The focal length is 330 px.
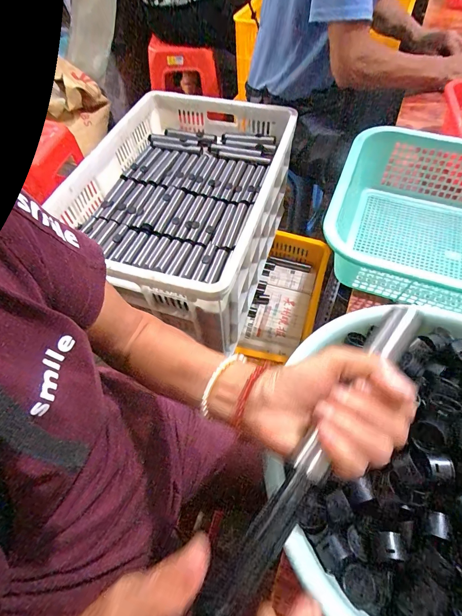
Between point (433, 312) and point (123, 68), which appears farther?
point (123, 68)

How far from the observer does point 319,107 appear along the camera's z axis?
2.831 ft

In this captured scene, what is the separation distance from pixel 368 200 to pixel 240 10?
3.358 ft

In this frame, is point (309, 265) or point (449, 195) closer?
point (449, 195)

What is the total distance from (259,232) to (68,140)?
33.83 inches

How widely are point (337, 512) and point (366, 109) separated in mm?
879

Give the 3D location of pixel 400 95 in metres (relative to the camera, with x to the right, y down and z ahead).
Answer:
(0.376, -0.471, 0.731)

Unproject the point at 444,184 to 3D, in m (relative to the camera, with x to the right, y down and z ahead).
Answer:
(0.351, -0.204, 0.544)

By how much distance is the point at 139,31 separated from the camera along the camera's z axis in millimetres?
1436

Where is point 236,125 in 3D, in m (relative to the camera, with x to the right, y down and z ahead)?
(0.015, -0.496, 0.895)

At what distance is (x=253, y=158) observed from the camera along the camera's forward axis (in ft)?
2.777

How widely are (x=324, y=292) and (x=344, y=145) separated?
18.53 inches

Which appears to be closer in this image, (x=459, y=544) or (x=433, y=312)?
(x=459, y=544)

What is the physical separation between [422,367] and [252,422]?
0.194 meters

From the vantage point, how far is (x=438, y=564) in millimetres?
244

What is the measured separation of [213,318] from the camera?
63.1 cm

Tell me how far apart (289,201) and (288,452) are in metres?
1.143

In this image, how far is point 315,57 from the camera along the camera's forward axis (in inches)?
29.31

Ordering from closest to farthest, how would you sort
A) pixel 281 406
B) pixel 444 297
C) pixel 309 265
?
pixel 281 406 → pixel 444 297 → pixel 309 265

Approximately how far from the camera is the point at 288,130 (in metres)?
0.837

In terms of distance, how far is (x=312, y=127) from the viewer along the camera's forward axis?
0.906 metres

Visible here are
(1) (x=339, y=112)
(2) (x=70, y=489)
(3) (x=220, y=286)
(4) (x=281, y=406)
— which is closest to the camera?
(4) (x=281, y=406)

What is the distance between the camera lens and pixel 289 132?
2.738 feet
